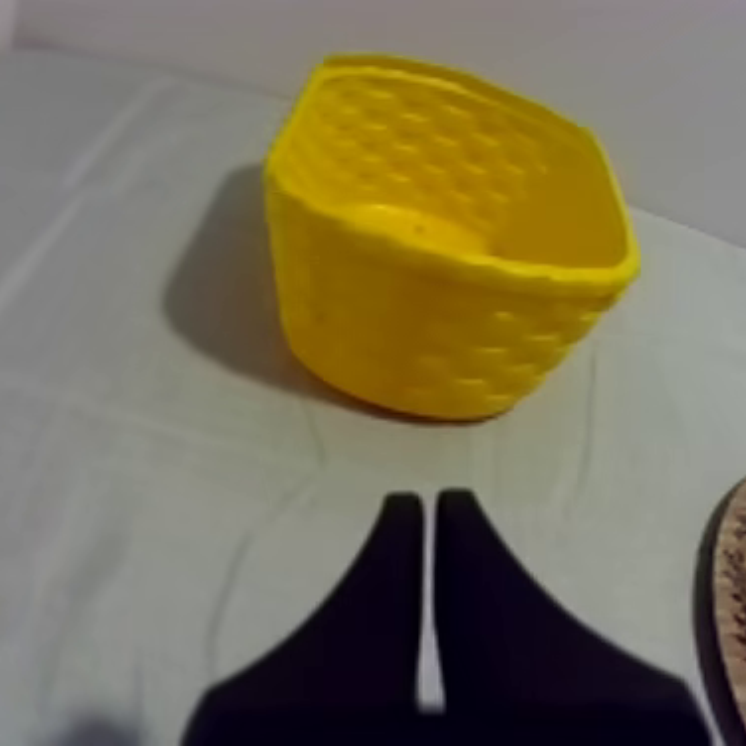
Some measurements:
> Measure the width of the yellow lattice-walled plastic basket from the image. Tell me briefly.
Close to 17.4 cm.
